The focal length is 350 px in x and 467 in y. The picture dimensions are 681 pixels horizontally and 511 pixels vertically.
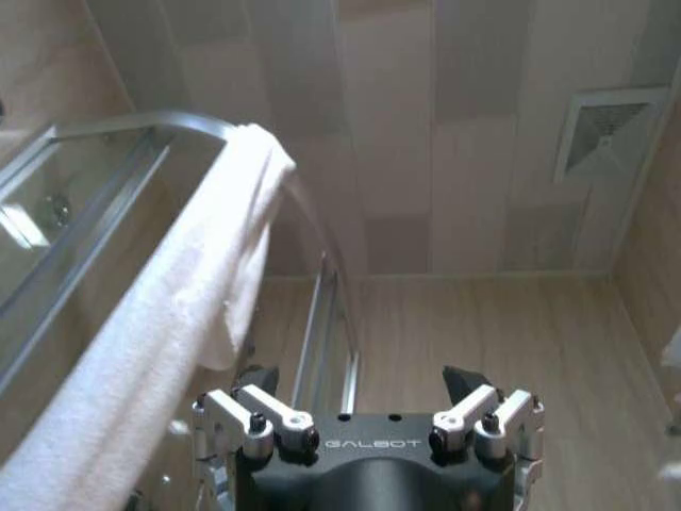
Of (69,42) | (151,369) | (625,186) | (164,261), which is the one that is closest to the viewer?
(151,369)

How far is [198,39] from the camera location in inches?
48.24

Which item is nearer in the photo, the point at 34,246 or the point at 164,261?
the point at 164,261

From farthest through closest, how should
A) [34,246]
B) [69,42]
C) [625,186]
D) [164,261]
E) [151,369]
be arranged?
[625,186] > [69,42] > [34,246] > [164,261] > [151,369]

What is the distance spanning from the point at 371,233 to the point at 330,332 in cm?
61.8

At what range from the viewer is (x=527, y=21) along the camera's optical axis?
1081 millimetres

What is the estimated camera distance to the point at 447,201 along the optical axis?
1475 millimetres

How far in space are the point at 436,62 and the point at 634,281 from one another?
109.1cm

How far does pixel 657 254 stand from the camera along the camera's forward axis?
1303 mm

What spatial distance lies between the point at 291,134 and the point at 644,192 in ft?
4.59

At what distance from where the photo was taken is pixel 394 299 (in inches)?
65.77

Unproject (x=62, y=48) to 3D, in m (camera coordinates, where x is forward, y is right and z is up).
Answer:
(1.138, -0.933, 0.528)

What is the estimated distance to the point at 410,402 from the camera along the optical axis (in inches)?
53.22

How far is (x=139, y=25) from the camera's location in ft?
4.02

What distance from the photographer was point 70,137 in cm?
106.4

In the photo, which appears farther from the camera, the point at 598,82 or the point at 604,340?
the point at 604,340

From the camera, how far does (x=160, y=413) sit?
50.8 centimetres

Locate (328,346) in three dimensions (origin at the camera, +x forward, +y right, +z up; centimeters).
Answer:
(104.9, -4.9, -19.2)

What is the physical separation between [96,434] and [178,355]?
0.14m

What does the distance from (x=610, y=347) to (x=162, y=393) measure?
1598mm

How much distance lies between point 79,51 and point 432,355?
1570 mm

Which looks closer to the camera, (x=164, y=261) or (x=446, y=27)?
(x=164, y=261)

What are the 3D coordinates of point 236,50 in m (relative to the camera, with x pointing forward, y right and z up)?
(1.229, -0.384, 0.564)
